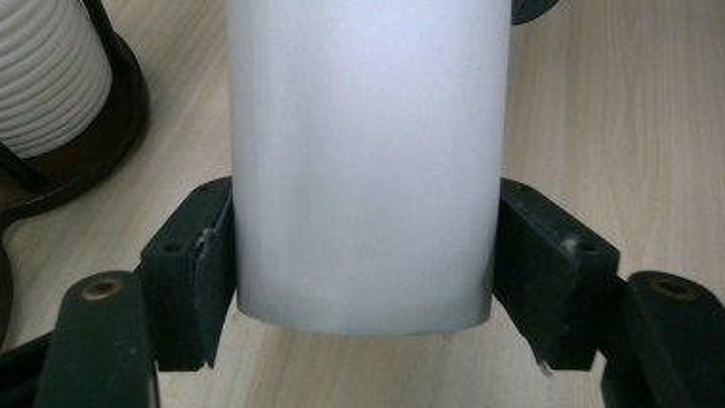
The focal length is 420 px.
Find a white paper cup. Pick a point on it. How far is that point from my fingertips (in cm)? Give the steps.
Where the fingertips would meet: at (356, 206), depth ≈ 11.4 cm
White paper cup: at (365, 132), depth ≈ 6.6 cm
Forward = object depth - fingertip depth = 6.6 - 11.4 = -4.8 cm
Right of the fingertips ≈ -0.2 cm
Down from the fingertips ≈ -1.5 cm
Total distance = sqrt(forward^2 + right^2 + down^2) = sqrt((-4.8)^2 + (-0.2)^2 + (-1.5)^2) = 5.0 cm
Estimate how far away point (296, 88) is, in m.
0.067
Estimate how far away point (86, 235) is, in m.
0.169
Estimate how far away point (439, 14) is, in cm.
6.4
